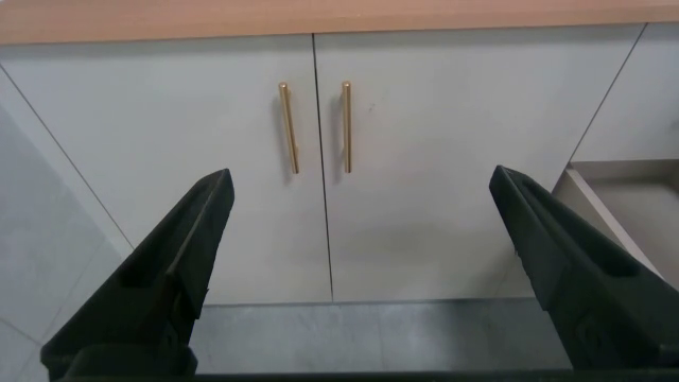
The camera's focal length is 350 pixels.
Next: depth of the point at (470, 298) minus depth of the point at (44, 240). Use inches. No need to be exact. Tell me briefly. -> About 14 inches further away.
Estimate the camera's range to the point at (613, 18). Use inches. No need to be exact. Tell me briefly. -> Around 15 inches.
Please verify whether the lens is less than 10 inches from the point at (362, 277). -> No
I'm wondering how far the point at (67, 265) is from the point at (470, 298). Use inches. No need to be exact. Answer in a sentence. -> It's about 33 inches.
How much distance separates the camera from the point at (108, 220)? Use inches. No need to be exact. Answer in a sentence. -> It's about 24 inches away.
